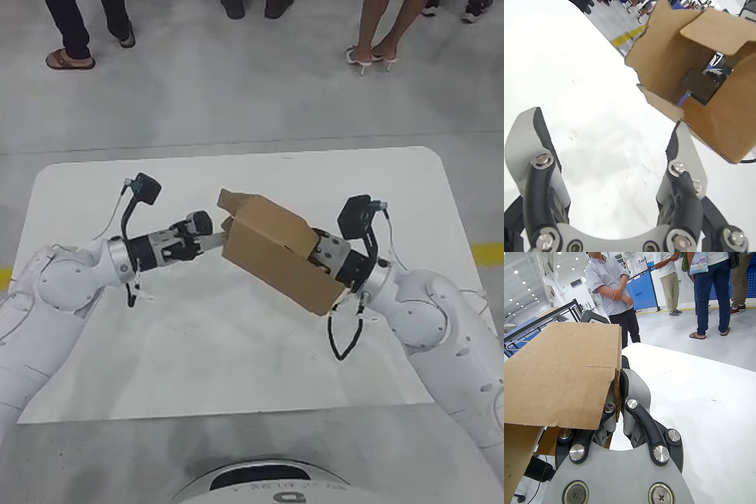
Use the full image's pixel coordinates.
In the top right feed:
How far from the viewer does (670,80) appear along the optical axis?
0.14 m

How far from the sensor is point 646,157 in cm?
45.3

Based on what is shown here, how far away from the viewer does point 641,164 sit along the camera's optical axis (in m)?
0.43

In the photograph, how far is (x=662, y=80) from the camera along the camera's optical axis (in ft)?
0.45

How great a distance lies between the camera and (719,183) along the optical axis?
2.77 m

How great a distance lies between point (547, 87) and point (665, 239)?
1.116 feet

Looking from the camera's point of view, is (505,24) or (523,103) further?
(505,24)

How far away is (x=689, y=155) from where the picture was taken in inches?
4.00

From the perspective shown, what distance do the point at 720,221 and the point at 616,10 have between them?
3603 mm

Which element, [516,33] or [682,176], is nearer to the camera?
[682,176]

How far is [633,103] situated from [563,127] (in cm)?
25.4

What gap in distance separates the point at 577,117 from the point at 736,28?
0.969ft

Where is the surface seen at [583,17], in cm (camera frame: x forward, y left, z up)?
(56.6, 15.1, 35.6)

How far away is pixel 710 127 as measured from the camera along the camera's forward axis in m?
0.13

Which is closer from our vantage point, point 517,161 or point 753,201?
point 517,161

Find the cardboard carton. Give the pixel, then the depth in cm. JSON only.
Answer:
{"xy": [753, 89], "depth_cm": 11.6}

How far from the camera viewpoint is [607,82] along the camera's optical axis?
489 millimetres

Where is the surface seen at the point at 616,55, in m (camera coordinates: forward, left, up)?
(0.598, 0.045, 0.236)
